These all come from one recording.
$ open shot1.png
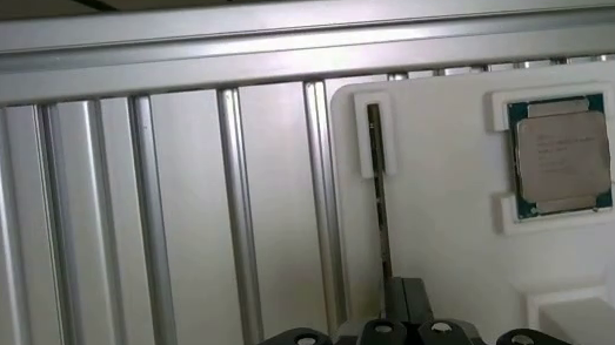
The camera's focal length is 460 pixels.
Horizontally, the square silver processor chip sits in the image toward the right.
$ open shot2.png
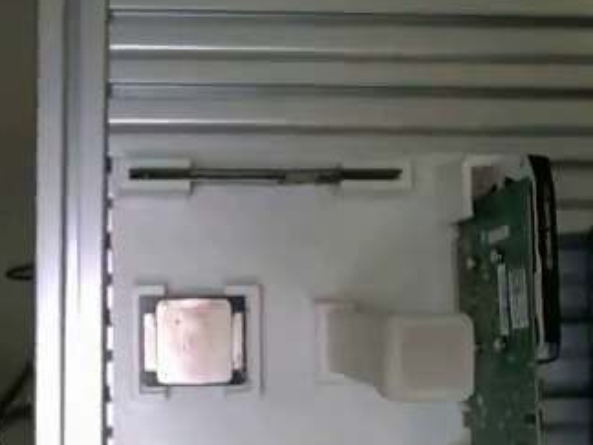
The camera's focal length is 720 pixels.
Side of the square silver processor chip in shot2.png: left.
